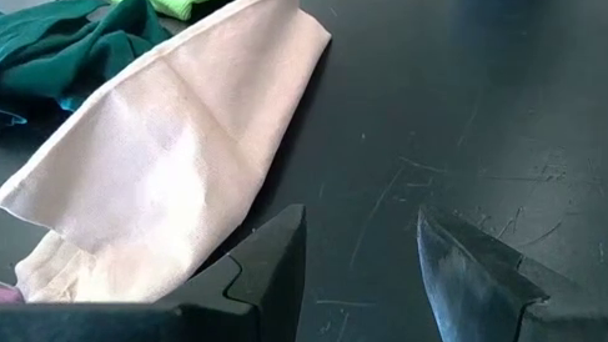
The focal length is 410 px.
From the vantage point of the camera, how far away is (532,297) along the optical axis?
0.058 meters

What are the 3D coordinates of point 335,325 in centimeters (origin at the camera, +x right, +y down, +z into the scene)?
(1.5, 7.2, 19.2)

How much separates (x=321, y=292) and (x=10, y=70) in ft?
0.985

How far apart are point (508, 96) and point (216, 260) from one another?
0.188 meters

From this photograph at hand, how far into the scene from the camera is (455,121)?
0.727 feet

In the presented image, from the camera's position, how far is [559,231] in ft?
0.577

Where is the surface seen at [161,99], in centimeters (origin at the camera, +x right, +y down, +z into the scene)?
(-7.8, -4.0, 22.6)

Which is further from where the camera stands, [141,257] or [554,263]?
[141,257]

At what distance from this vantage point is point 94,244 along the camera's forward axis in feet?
0.791

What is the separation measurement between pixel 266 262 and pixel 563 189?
17.2 centimetres

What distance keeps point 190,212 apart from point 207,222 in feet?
0.036

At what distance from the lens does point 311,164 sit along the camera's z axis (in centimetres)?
24.2

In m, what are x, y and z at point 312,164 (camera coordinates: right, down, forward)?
(0.006, -0.004, 0.241)

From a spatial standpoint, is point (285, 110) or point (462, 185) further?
point (285, 110)

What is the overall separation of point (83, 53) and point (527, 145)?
1.069ft

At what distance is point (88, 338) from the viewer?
3.6 cm

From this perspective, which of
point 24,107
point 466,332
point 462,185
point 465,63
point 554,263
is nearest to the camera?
point 466,332

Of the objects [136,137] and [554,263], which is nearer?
[554,263]

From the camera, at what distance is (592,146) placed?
0.188 metres

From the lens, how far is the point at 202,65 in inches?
9.32

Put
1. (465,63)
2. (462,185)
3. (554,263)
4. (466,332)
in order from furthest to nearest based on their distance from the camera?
(465,63) → (462,185) → (554,263) → (466,332)

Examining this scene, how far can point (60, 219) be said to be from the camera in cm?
23.2

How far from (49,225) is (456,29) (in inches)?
10.62
